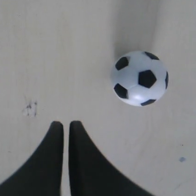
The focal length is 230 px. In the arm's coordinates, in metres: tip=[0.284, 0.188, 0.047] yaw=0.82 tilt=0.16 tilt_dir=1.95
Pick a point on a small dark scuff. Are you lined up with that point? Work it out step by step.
Small dark scuff: pixel (30, 108)
Going straight down, the gripper lands at: (62, 105)
Gap right in the picture ≈ -0.024 m
Gap up in the picture ≈ -0.002 m
Picture right, in the arm's axes = (cos(yaw), sin(yaw)) = (cos(0.82), sin(0.82)) = (0.682, 0.731)
Picture up, in the arm's axes = (-sin(yaw), cos(yaw)) = (-0.731, 0.682)
Move = gap right × picture right + gap up × picture up = -0.024 × (0.682, 0.731) + (-0.002) × (-0.731, 0.682) = (-0.015, -0.019) m
Target = tip + move = (0.284, 0.188) + (-0.015, -0.019) = (0.269, 0.169) m
Length of the move = √((-0.015)² + (-0.019)²) = 0.024 m
Lined up (within 0.02 m)? 0.024 ≥ 0.02, so no
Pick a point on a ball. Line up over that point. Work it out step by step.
Ball: pixel (139, 78)
Going straight down, the gripper lands at: (62, 105)
Gap right in the picture ≈ 0.043 m
Gap up in the picture ≈ 0.029 m
Picture right, in the arm's axes = (cos(yaw), sin(yaw)) = (cos(0.82), sin(0.82)) = (0.682, 0.731)
Picture up, in the arm's axes = (-sin(yaw), cos(yaw)) = (-0.731, 0.682)
Move = gap right × picture right + gap up × picture up = 0.043 × (0.682, 0.731) + 0.029 × (-0.731, 0.682) = (0.008, 0.051) m
Target = tip + move = (0.284, 0.188) + (0.008, 0.051) = (0.292, 0.239) m
Length of the move = √(0.008² + 0.051²) = 0.052 m
Lined up already (within 0.02 m)? 0.052 ≥ 0.02, so no
